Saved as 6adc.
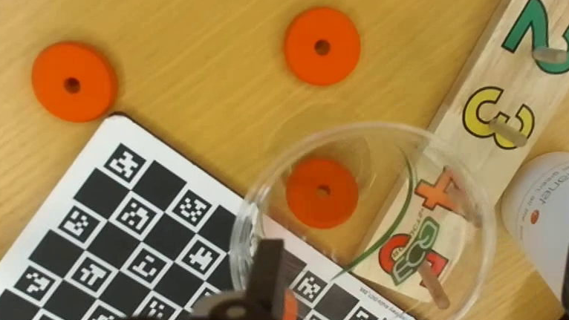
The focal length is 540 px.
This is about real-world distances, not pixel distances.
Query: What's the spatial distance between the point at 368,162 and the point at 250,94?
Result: roughly 0.072 meters
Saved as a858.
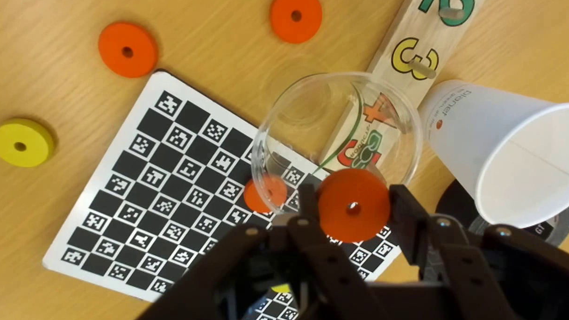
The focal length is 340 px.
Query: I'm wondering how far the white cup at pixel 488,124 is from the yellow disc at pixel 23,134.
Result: roughly 0.315 meters
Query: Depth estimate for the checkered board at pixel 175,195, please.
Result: roughly 0.289 meters
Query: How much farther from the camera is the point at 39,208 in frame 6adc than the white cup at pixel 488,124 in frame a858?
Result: 0.079 meters
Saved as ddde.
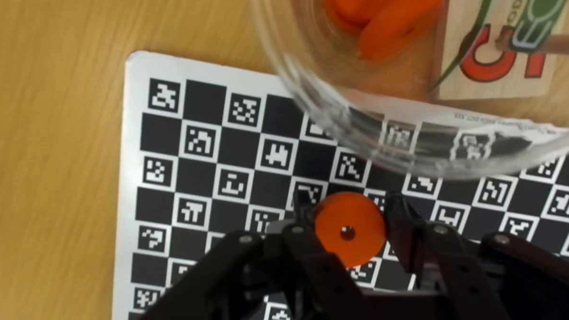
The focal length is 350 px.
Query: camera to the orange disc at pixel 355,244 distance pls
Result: roughly 0.164 meters
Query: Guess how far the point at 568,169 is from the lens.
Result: roughly 0.185 meters
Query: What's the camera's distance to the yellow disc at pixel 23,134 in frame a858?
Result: roughly 0.249 meters
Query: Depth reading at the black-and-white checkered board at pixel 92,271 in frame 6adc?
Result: roughly 0.289 meters
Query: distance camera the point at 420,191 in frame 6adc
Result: roughly 0.287 meters
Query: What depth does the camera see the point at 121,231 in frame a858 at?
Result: roughly 0.293 meters
